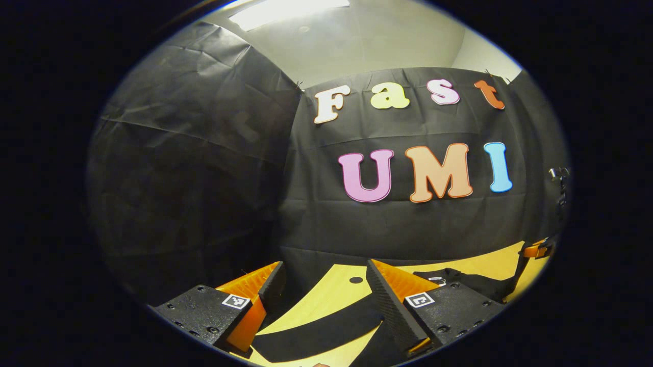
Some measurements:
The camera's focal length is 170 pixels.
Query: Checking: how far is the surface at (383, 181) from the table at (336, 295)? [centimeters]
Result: Approximately 61.2 centimeters
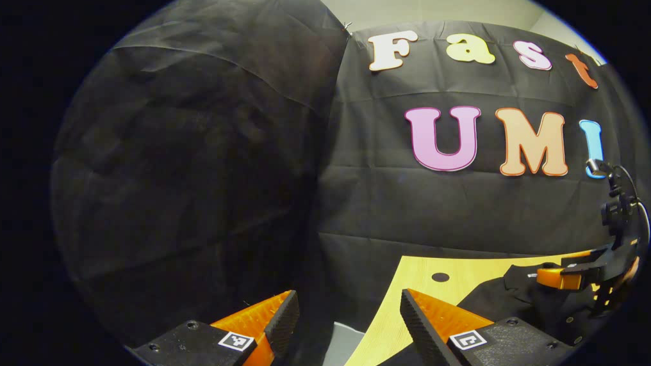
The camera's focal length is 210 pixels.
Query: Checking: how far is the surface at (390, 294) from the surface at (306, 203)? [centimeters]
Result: Approximately 50.1 centimeters
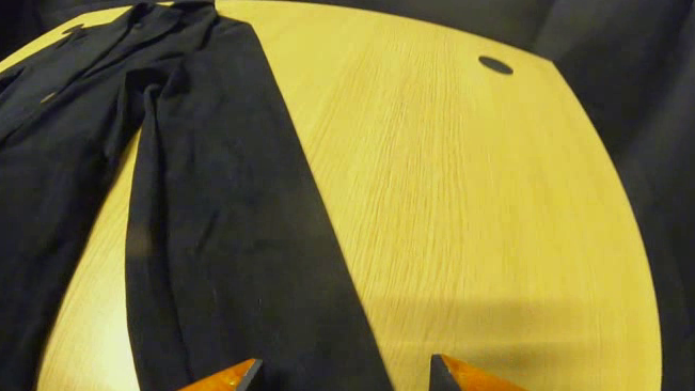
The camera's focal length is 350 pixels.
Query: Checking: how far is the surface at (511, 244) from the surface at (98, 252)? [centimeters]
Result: Approximately 29.0 centimeters
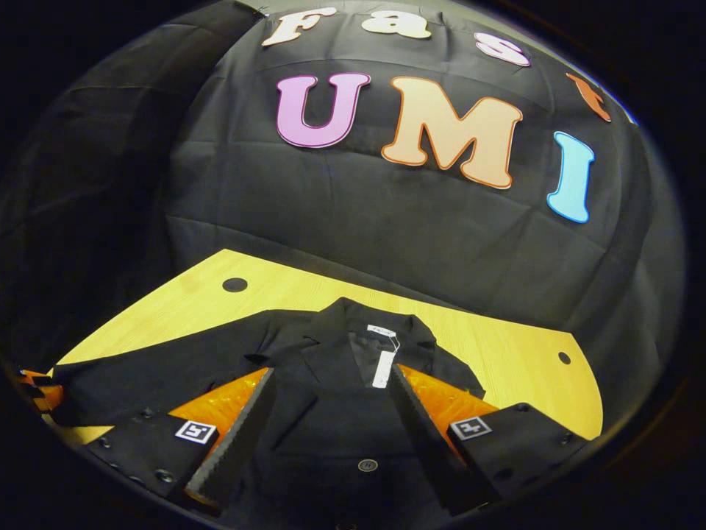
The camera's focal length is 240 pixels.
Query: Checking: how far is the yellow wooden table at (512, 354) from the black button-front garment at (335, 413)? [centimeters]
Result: Approximately 43.0 centimeters
